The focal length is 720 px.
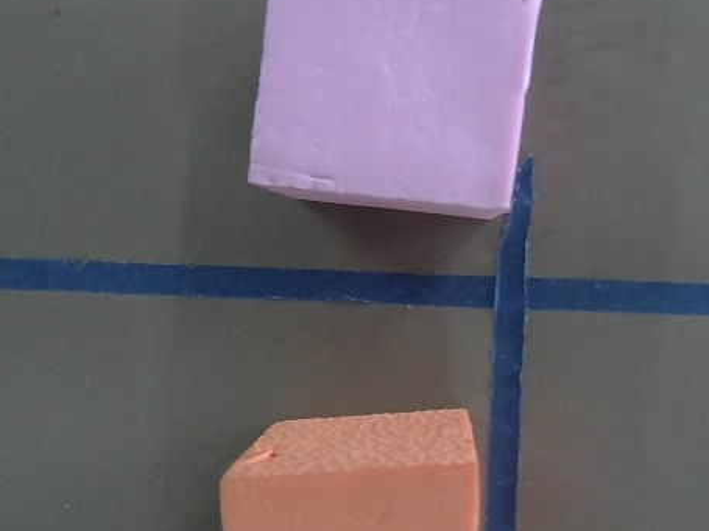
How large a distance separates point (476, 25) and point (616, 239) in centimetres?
8.7

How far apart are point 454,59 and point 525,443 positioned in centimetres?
11.9

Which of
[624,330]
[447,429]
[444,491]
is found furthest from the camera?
[624,330]

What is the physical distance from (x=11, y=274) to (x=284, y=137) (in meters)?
0.11

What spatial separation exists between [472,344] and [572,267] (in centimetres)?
3.8

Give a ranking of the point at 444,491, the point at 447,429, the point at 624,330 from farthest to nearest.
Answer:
the point at 624,330 → the point at 447,429 → the point at 444,491

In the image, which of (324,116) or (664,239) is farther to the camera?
(664,239)

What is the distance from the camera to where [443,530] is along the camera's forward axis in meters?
0.16

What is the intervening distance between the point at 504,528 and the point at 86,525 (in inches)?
5.03

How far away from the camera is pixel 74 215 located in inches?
8.96

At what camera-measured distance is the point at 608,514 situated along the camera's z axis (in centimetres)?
21.4

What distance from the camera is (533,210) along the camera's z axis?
0.21 m

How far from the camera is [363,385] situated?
22.0 centimetres

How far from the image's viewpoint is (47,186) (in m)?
0.23

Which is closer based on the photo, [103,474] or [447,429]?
[447,429]

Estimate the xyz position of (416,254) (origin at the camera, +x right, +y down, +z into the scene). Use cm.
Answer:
(1.9, -0.3, 21.7)

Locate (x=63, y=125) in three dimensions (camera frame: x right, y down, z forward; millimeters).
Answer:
(-88, -43, 227)

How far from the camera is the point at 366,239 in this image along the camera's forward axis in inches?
8.61

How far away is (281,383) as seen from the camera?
223 mm

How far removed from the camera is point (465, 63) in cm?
15.9

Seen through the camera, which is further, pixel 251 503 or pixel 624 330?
pixel 624 330

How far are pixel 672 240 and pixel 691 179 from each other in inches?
0.75

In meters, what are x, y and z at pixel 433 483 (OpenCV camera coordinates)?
(0.017, 0.047, 0.157)
